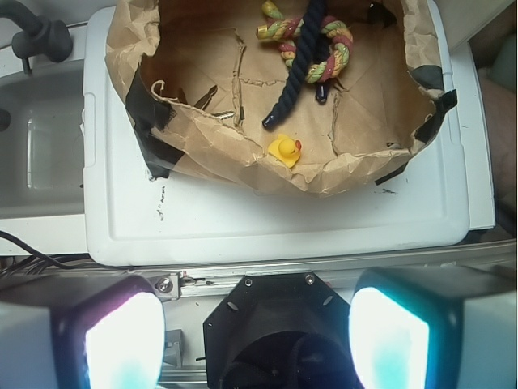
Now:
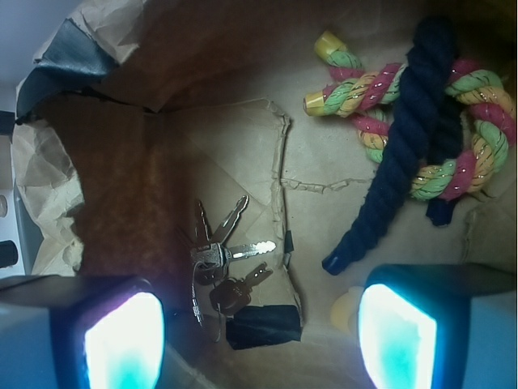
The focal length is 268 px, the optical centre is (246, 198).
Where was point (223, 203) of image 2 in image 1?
[200, 90]
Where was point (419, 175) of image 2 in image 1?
[309, 69]
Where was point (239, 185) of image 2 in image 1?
[211, 80]
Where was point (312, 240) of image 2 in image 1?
[255, 112]
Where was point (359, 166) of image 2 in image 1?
[281, 73]
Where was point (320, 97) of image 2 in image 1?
[265, 27]
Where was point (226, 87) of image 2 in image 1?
[207, 23]
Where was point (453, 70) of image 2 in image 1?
[325, 20]
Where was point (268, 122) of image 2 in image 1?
[232, 44]
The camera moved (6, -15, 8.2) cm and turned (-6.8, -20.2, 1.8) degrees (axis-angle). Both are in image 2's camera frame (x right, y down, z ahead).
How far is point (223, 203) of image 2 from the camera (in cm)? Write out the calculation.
In image 1: (200, 90)
Lens distortion: small
Without the rotation = (200, 90) rotated by (6.8, 20.2, -1.8) degrees = (292, 51)
Disparity in y = 51 − 203 = -152 px
Pixels from centre = 51 − 198 = -147 px
Depth = (focal length × move down − pixels from centre × move ahead) / disparity = (268 × (-15) − (-147) × 8.2) / (-152) = (-4020 − (-1205.4)) / (-152) = -2814.6 / (-152) = 18.5 cm
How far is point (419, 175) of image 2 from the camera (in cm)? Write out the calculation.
In image 1: (309, 69)
Lens distortion: too large to triangulate
Depth by eye ≈ 12.4 cm
